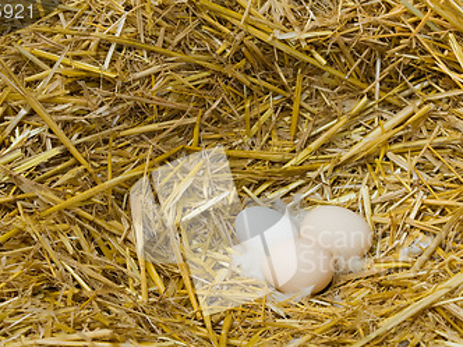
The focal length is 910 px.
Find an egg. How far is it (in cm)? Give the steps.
Position in the image: (297, 266)
Edges: (264, 262), (332, 271)
Size in the image = √((332 - 264)² + (271 - 262)²) = 69 px
True size ≈ 5.2 cm
Distance = focal length × true size / size in the image = 910 × 5.2 / 69 = 68.6 cm
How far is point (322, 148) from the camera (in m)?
0.78
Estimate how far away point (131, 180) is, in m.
0.73
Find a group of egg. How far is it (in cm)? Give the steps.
Position in the image: (301, 244)
Edges: (241, 244), (371, 243)
Size in the image = √((371 - 241)² + (244 - 243)²) = 130 px
True size ≈ 10.0 cm
Distance = focal length × true size / size in the image = 910 × 10.0 / 130 = 70.0 cm
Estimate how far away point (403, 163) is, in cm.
75.8
